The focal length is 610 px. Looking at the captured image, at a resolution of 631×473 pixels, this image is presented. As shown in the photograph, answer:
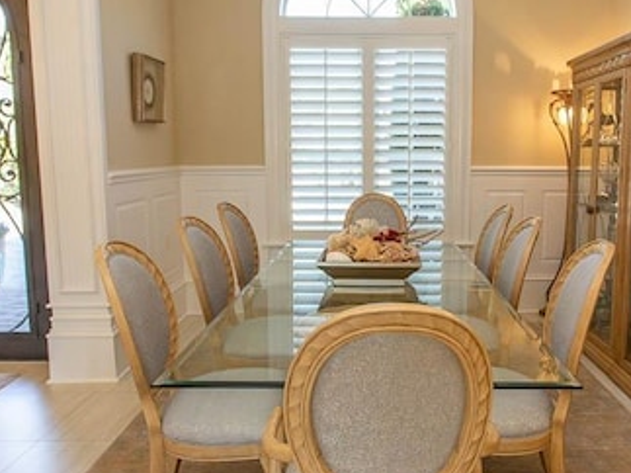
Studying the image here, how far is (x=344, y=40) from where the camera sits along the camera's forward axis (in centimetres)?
468

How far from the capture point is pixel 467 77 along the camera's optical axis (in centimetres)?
458

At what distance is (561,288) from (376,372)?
1.14m

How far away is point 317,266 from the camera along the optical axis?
2.92 m

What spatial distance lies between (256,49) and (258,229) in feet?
4.56

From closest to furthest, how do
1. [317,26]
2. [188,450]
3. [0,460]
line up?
[188,450] < [0,460] < [317,26]

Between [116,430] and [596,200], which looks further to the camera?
[596,200]

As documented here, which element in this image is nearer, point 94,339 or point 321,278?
point 321,278

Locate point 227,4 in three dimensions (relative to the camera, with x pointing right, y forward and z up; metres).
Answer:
(-0.65, 4.72, 1.76)

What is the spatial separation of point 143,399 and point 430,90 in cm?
342

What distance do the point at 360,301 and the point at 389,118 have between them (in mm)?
2631

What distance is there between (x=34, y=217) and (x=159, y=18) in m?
1.70

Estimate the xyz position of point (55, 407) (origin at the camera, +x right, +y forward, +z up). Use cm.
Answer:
(-132, 333, -88)

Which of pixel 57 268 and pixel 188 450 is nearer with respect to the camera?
pixel 188 450

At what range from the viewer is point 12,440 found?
9.75 feet

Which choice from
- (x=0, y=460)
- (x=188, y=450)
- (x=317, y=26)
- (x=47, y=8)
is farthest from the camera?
(x=317, y=26)

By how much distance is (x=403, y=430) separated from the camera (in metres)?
1.35

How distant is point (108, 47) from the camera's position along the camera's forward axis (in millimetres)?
3682

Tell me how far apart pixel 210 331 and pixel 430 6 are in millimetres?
3490

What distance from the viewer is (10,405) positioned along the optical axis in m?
3.37

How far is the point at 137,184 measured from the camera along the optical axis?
4.11 meters

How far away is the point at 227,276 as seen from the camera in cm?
310

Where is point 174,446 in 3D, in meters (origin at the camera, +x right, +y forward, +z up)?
(-0.45, 2.06, -0.68)
